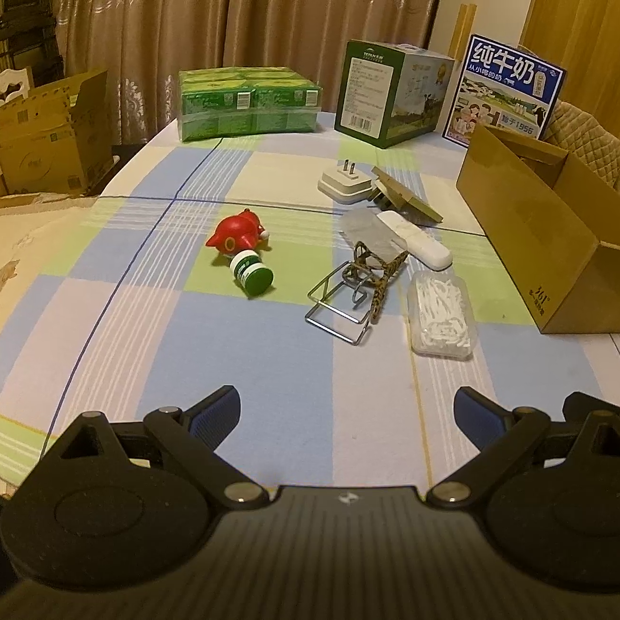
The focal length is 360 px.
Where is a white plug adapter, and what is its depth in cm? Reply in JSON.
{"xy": [345, 183], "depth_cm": 46.4}
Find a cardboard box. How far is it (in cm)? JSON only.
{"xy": [589, 265], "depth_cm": 28.9}
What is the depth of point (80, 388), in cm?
22.4
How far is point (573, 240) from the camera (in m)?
0.305
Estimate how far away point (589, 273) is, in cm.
29.6
